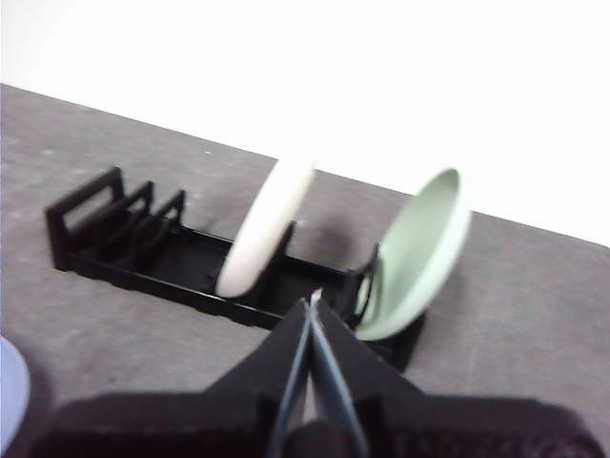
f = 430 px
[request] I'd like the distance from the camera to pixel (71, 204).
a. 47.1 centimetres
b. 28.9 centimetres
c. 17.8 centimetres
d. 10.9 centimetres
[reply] a
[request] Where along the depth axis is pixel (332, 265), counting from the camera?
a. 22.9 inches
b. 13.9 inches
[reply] a
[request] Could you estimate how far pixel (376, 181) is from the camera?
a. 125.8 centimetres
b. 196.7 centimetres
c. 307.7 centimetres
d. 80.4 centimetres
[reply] d
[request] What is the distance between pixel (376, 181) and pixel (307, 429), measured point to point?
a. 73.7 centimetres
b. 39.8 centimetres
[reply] a
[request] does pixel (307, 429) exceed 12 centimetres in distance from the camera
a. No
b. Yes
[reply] a
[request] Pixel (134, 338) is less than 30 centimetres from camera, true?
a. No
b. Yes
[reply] a
